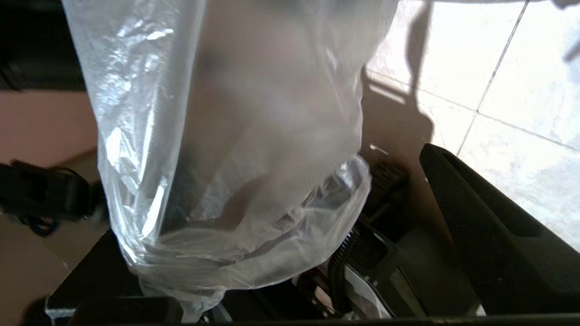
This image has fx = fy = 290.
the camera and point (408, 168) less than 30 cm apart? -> no
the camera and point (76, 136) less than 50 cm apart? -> no
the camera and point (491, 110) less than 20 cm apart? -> no
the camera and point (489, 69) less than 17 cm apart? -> no
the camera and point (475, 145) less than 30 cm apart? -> no
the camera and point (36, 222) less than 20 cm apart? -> no
